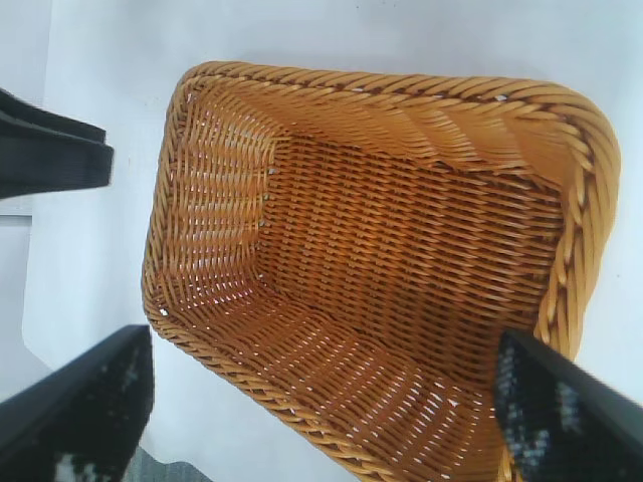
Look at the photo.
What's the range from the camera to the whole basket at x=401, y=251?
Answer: 32.8 cm
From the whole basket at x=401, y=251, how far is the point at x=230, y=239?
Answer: 14.6 cm
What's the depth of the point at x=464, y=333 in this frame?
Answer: 29.9 cm
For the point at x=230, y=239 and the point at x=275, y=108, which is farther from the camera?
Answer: the point at x=230, y=239
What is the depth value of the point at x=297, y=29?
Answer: 38.6 cm
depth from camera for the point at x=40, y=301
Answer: 70.5 cm
